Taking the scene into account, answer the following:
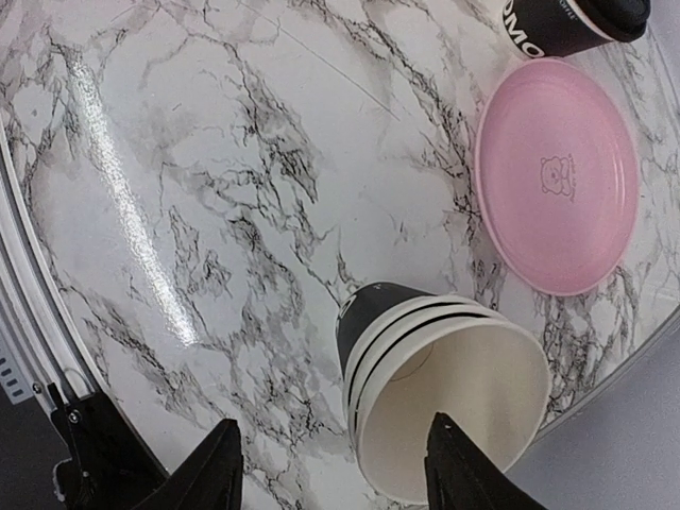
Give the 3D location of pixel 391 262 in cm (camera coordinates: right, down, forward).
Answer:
(4.4, 0.7, 26.4)

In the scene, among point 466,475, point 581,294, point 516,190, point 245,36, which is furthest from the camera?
point 581,294

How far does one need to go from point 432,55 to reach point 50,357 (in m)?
0.399

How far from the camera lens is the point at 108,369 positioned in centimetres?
24.3

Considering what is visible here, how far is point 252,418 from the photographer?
0.863 feet

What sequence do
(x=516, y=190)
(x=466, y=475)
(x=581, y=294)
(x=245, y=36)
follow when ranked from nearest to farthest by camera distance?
1. (x=466, y=475)
2. (x=245, y=36)
3. (x=516, y=190)
4. (x=581, y=294)

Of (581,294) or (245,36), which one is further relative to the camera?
(581,294)

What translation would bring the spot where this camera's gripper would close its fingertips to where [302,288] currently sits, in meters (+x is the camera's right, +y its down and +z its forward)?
(-0.022, -0.027, 0.164)

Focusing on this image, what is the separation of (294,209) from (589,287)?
25.5 centimetres

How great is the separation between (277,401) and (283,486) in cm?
9.0

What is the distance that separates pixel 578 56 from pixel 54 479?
26.54 inches

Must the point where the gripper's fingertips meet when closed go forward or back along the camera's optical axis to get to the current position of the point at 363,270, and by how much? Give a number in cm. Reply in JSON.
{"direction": "forward", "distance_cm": 16.8}

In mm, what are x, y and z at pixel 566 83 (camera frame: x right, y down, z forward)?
(210, -151, 257)

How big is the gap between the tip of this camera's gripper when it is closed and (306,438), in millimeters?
204

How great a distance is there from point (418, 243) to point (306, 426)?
0.550 feet

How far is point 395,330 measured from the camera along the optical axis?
0.490 feet

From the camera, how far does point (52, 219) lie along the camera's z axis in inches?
8.86

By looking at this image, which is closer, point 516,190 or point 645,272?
point 516,190

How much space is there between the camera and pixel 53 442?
242mm

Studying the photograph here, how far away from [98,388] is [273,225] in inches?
7.93

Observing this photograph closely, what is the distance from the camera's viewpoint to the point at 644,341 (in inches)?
12.71

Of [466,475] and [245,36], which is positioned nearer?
[466,475]

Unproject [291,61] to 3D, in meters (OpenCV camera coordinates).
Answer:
(-0.029, -0.138, 0.238)

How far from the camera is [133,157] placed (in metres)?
0.230

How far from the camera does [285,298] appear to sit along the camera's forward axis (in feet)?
0.841

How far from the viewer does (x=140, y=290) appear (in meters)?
0.241

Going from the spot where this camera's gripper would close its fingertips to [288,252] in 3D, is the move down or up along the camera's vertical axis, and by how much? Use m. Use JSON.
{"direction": "up", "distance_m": 0.052}
